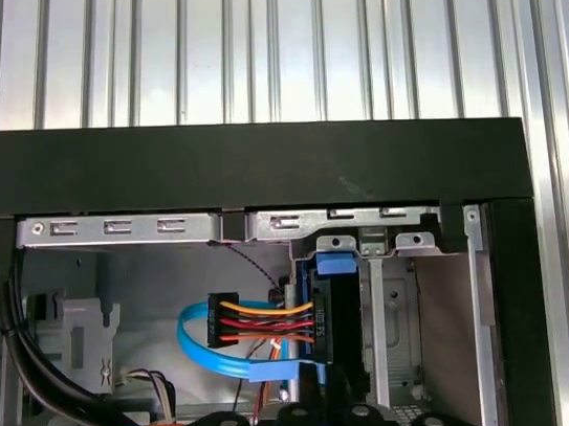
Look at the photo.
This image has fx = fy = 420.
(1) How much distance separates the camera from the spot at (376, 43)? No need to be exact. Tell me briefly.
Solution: Looks like 0.36m.
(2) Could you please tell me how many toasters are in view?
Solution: None
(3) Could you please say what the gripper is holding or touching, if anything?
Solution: No gripper is clearly visible, so I can't tell
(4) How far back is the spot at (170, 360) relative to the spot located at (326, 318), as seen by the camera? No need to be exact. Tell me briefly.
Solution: Roughly 0.15m.
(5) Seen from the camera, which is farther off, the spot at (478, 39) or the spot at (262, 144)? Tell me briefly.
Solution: I think the spot at (478, 39).
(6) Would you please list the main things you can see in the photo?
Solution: An open computer case with a black frame, metal brackets, several coloured wires, black cables and a blue cable, on a ridged silvery metal surface.
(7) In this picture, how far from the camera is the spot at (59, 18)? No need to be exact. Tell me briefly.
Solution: About 0.37m.
